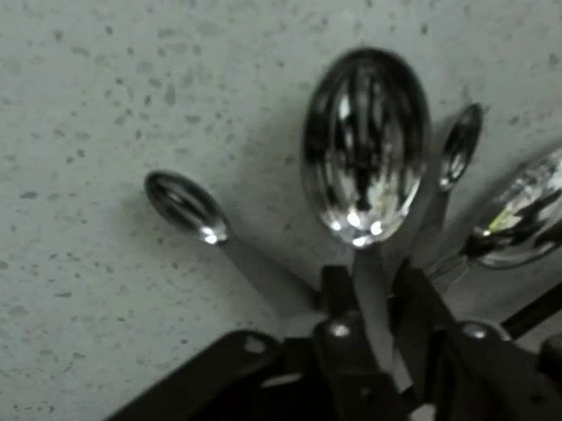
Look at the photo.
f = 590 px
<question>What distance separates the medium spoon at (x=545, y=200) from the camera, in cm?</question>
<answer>About 15.6 centimeters.</answer>
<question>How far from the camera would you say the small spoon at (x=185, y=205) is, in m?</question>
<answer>About 0.144 meters.</answer>
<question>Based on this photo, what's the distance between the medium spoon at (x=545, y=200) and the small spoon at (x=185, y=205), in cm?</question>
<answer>About 9.3 centimeters.</answer>
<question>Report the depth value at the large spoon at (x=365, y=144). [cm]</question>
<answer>About 13.6 centimeters.</answer>
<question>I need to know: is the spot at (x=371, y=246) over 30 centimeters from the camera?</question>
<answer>No.</answer>
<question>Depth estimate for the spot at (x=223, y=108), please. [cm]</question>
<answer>About 13.9 centimeters.</answer>
